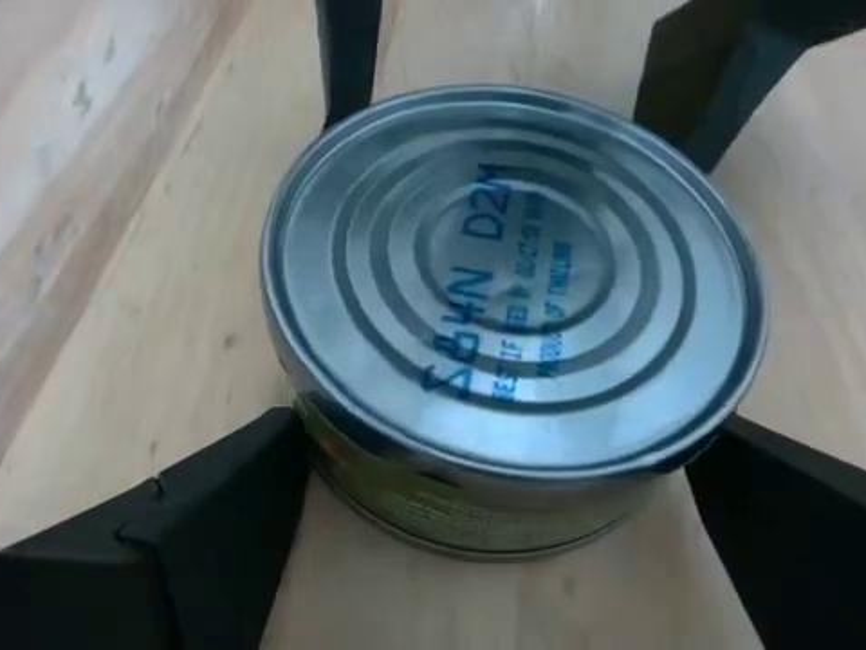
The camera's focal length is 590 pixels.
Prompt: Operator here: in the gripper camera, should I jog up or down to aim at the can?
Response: up

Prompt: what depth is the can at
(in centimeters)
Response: roughly 8.8 cm

